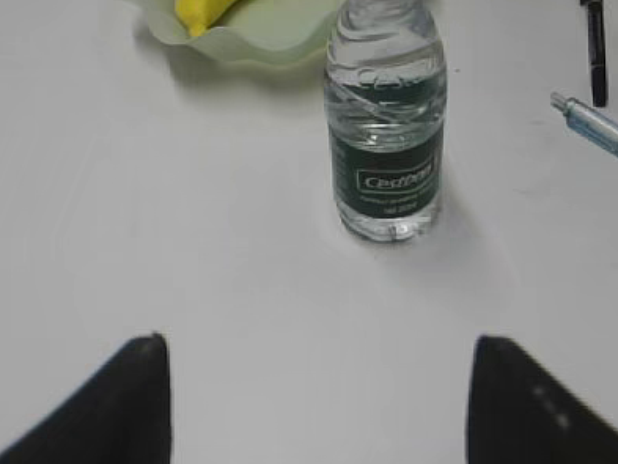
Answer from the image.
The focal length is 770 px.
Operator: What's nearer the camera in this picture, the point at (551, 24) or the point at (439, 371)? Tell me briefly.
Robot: It's the point at (439, 371).
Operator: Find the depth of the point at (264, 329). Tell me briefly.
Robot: Its depth is about 39.7 cm.
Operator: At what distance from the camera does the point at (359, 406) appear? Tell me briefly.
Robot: It's about 36.8 cm away.
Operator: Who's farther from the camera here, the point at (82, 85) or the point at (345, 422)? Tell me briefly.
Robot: The point at (82, 85) is farther.
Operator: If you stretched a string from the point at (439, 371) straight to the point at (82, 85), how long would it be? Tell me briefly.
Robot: It comes to 31.0 cm.
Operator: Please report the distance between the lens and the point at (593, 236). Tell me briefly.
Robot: 41.0 cm or so.
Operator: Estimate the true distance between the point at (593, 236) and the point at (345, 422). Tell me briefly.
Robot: ~16.4 cm
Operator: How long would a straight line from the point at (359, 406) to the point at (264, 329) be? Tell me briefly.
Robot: My estimate is 6.3 cm.
